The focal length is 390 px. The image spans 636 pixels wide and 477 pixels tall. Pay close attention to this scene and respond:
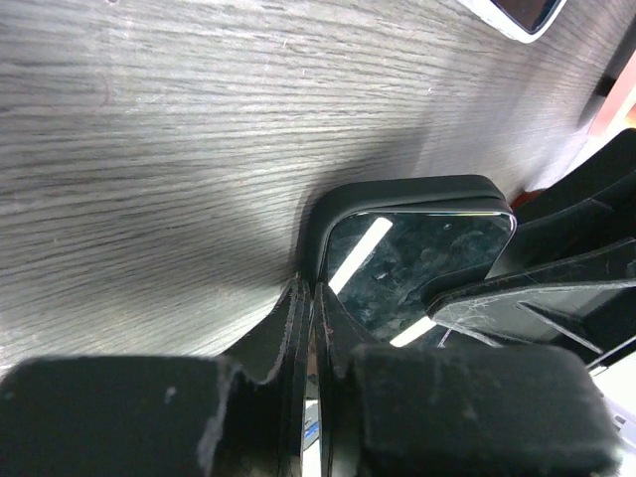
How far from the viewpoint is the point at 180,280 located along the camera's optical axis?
0.348ft

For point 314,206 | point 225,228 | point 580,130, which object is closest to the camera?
point 225,228

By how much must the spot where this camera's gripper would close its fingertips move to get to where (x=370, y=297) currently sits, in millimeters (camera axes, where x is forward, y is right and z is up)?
(13, 25, -5)

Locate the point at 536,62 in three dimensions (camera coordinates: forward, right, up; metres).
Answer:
(0.206, 0.116, 0.096)

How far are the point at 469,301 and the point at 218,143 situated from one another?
0.395 feet

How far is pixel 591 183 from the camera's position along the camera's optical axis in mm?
177

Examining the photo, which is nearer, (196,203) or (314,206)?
(196,203)

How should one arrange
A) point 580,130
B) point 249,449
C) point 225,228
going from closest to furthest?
1. point 249,449
2. point 225,228
3. point 580,130

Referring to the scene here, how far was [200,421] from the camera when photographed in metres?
0.031

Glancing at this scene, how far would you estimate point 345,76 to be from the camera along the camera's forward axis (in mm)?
104

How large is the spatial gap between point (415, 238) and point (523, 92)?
14.4 cm

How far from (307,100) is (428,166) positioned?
0.102 meters

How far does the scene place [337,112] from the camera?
0.111 meters

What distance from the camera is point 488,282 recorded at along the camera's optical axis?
6.37 inches

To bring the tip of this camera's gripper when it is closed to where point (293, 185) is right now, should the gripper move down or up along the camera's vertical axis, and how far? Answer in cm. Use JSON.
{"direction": "up", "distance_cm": 3.5}

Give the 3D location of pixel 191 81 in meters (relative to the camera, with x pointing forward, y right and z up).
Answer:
(0.074, -0.024, 0.030)

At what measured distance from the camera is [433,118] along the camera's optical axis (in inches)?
6.25

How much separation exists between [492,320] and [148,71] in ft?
0.528

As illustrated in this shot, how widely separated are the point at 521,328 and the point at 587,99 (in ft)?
1.063

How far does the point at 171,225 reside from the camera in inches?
3.62

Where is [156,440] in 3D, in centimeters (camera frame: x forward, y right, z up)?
(3.0, -1.2, -1.5)

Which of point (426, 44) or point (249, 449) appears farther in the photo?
point (426, 44)

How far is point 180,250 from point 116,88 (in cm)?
4.4

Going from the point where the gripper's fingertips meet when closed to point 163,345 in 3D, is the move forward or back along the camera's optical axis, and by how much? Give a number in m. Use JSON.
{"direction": "back", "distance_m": 0.031}

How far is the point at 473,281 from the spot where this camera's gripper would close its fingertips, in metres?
0.071

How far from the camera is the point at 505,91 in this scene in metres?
0.200

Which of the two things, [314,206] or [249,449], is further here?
[314,206]
